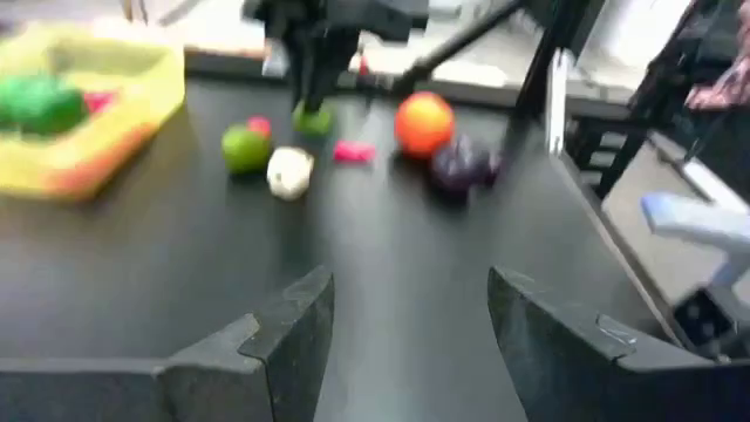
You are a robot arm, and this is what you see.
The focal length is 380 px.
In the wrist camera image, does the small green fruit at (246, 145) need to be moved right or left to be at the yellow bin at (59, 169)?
left
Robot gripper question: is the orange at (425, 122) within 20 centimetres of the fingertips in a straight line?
No
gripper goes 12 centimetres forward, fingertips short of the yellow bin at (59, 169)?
Yes
